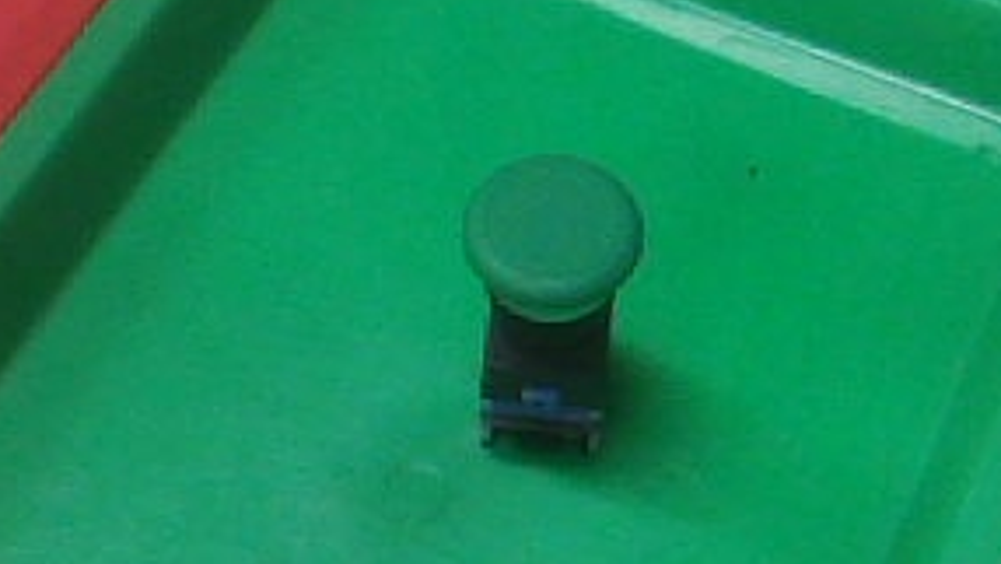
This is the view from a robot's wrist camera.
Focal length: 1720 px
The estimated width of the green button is 37 millimetres.
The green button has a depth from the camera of 359 millimetres.
